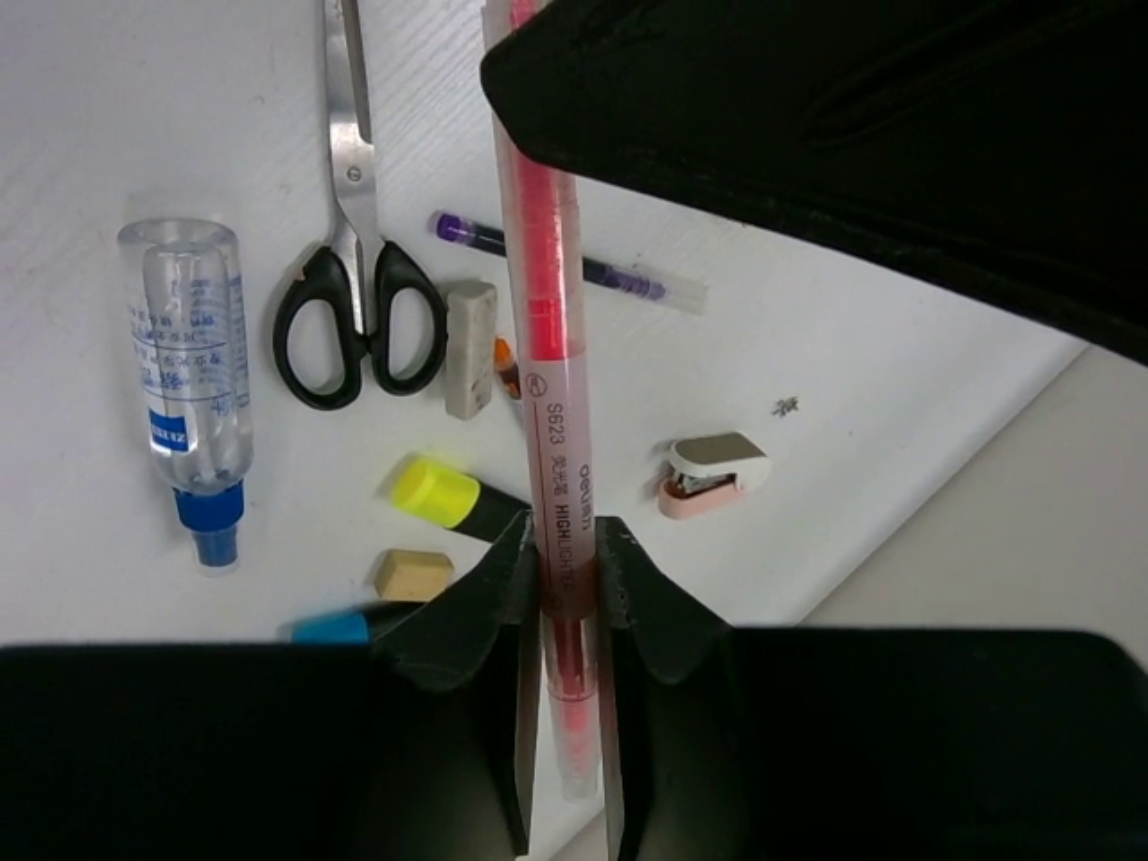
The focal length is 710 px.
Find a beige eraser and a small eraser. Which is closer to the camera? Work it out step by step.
Beige eraser: pixel (413, 574), depth ≈ 33.2 cm
Small eraser: pixel (472, 304), depth ≈ 26.3 cm
Depths: 26.3 < 33.2
Closer: small eraser
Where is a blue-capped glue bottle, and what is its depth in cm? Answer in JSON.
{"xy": [182, 260], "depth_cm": 19.7}
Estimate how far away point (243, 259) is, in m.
0.231
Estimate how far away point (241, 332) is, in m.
0.224
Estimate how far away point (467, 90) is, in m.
0.238
